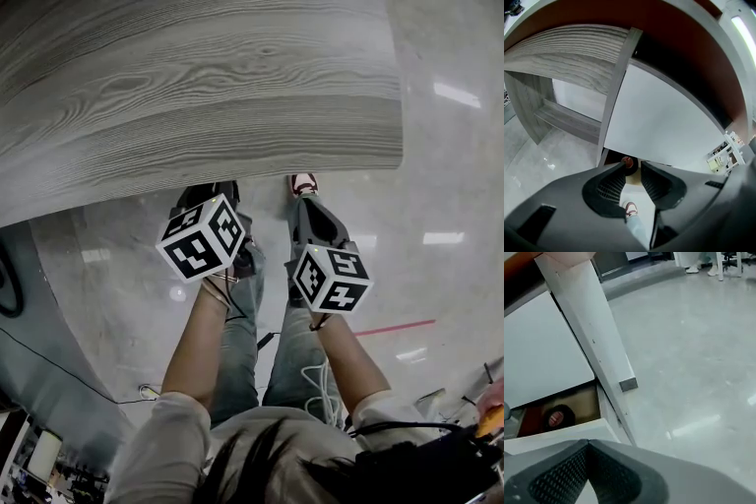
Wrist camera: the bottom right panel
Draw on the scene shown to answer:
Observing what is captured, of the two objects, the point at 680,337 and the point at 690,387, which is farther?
the point at 680,337

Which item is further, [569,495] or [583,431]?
[583,431]

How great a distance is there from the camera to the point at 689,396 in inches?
29.94

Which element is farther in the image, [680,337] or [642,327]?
[642,327]

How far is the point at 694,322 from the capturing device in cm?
122.3

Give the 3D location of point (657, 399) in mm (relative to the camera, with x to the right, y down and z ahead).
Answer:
(153, 115, 790)

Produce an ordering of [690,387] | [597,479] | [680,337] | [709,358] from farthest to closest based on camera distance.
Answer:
[680,337] → [709,358] → [690,387] → [597,479]

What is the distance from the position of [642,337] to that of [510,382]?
1.197m

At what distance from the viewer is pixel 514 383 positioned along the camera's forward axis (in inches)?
5.49

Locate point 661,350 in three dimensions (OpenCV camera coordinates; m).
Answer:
(0.237, -0.203, 1.062)

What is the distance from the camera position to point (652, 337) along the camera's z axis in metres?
1.206

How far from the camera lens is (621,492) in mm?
70

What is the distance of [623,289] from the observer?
7.899ft

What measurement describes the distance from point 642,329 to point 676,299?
0.788m

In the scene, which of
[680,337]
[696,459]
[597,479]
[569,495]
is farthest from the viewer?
[680,337]

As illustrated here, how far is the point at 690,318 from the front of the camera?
127.8 cm

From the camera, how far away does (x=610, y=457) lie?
0.081m

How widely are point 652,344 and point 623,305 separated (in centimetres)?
122.4

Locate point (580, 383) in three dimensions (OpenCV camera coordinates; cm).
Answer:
(-6.5, 0.8, 17.5)

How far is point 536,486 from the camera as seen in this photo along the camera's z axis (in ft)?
0.149

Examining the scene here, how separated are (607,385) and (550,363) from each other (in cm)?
8.9

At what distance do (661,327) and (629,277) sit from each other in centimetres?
201.8

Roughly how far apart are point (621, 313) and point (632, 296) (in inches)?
26.04
